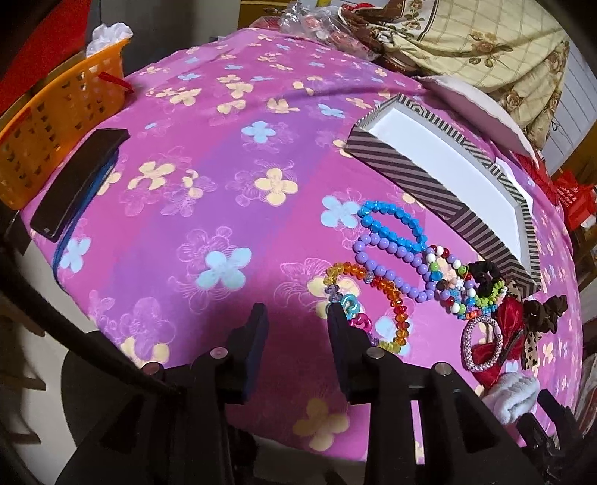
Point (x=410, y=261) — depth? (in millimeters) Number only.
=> 188
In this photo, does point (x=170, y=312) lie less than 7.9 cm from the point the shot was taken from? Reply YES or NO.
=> NO
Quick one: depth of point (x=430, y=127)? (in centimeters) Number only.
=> 32.3
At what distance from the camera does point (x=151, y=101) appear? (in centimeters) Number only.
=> 24.2
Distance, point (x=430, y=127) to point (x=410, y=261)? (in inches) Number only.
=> 12.0
